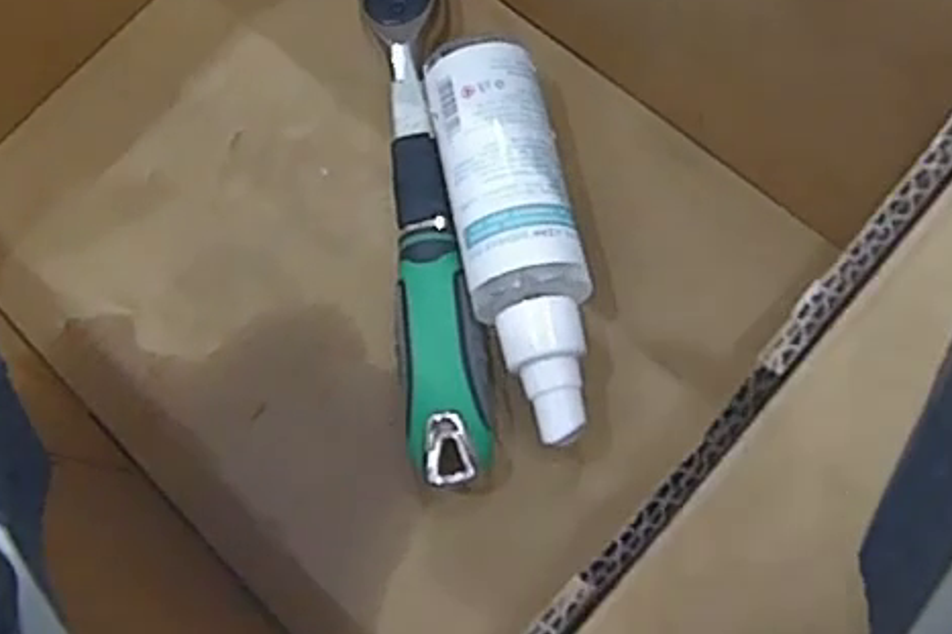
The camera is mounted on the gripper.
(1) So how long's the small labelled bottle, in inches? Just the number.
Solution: 5.1
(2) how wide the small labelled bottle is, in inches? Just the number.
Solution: 1.4
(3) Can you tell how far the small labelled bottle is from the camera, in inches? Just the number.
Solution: 12.5
